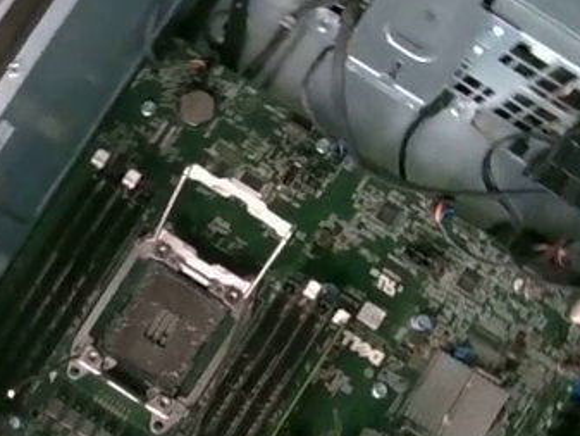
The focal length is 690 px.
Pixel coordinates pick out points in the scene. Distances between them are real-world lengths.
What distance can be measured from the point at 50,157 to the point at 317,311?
0.539ft

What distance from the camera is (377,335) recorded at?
388 mm

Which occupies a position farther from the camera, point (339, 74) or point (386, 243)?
point (386, 243)

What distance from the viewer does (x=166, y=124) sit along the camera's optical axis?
0.39 metres

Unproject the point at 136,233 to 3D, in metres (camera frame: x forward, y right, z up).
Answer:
(0.377, -0.086, -0.009)

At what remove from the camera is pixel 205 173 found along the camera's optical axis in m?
0.34

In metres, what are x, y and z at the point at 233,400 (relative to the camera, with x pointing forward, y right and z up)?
(0.371, -0.031, -0.101)

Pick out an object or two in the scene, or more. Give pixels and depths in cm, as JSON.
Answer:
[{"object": "cpu socket", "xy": [171, 321], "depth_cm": 37.3}, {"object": "green motherboard", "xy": [381, 280], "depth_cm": 39.2}]

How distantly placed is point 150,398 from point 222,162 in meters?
0.14

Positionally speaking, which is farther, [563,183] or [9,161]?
[563,183]

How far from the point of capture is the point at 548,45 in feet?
1.09

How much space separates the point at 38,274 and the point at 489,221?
26.3 cm

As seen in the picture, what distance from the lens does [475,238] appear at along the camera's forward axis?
15.82 inches

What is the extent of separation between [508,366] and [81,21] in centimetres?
29.0

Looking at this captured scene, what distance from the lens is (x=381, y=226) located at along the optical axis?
0.40m

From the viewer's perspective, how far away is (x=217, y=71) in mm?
396

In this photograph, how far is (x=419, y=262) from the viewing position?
0.39 m

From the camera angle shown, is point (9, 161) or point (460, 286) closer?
point (9, 161)
